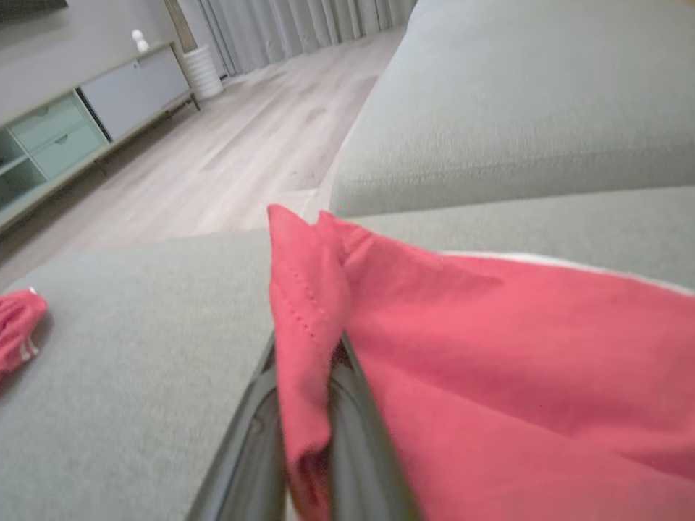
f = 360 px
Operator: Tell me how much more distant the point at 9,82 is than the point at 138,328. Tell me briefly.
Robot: About 150.7 cm.
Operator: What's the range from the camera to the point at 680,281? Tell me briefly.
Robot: 19.5 cm or so.
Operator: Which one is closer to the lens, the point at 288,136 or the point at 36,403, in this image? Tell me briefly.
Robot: That's the point at 36,403.
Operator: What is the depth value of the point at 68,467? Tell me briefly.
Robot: The point at 68,467 sits about 17.5 cm away.
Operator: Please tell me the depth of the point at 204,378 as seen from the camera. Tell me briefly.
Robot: Estimated at 20.4 cm.
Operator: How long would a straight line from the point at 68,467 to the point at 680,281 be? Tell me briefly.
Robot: About 34.6 cm, straight-line.
